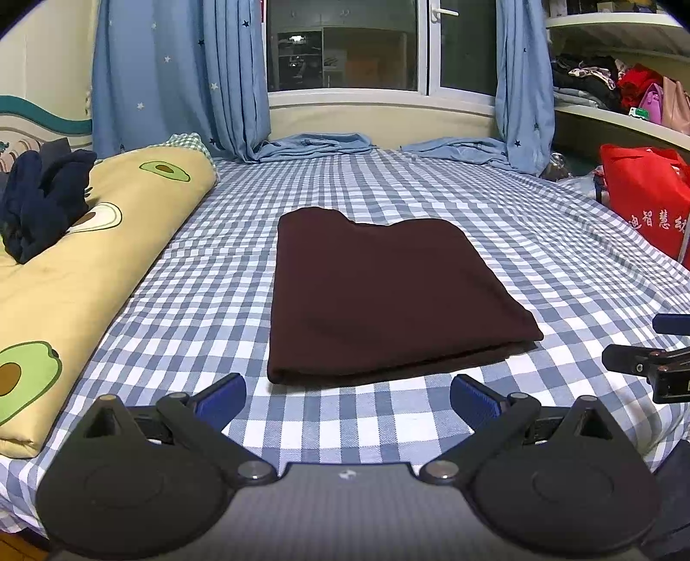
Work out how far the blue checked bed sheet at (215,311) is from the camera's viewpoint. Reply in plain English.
The depth at the blue checked bed sheet at (215,311) is 14.9 in.

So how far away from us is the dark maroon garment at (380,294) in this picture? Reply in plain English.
By my estimate, the dark maroon garment at (380,294) is 15.2 in from the camera.

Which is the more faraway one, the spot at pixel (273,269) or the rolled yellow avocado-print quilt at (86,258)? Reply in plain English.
Between the spot at pixel (273,269) and the rolled yellow avocado-print quilt at (86,258), the one lying at greater depth is the spot at pixel (273,269).

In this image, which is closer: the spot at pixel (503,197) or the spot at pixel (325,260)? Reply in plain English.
In the comparison between the spot at pixel (503,197) and the spot at pixel (325,260), the closer to the camera is the spot at pixel (325,260).

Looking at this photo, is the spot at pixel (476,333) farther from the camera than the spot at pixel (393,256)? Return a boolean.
false

